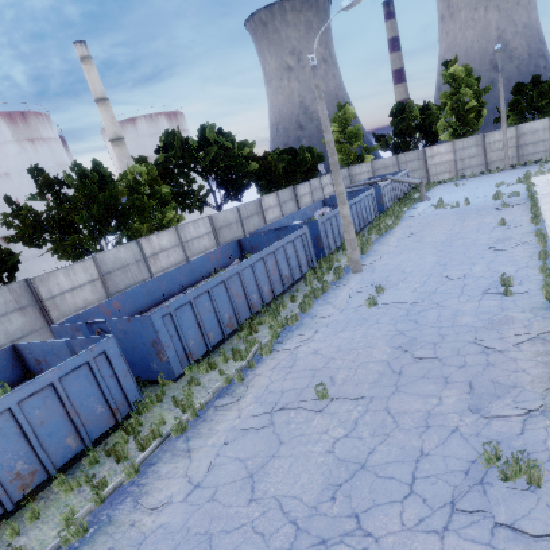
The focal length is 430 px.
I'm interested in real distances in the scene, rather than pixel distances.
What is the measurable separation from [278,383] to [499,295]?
742 cm

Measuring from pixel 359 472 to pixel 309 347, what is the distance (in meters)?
6.19

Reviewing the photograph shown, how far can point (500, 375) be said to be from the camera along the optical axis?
8.65 meters

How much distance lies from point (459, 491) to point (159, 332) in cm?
940

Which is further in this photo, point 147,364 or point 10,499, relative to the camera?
point 147,364

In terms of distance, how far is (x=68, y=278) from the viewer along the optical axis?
60.8 ft

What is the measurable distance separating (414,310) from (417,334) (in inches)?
76.8

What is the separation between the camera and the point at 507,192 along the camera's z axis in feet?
98.5

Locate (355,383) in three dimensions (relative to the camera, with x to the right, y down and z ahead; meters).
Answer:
(1.97, 2.68, 10.13)

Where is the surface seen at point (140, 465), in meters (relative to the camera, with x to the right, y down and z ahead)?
(-2.93, 4.23, 9.35)

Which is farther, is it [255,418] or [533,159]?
[533,159]

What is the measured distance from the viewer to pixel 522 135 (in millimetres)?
41273

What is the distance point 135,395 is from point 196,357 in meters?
2.66

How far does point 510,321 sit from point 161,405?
9.84 m

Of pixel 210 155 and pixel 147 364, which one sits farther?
pixel 210 155

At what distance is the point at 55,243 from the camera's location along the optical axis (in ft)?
78.6

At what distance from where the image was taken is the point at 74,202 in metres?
25.7

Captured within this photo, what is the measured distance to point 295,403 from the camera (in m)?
9.94

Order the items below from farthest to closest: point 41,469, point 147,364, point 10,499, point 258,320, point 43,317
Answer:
point 43,317
point 258,320
point 147,364
point 41,469
point 10,499

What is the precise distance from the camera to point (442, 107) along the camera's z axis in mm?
45385

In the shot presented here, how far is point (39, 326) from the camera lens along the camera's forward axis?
17.4 metres

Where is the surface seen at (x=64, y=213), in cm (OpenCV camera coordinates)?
(-1136, -309, 2571)

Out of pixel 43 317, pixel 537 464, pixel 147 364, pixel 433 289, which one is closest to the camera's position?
pixel 537 464
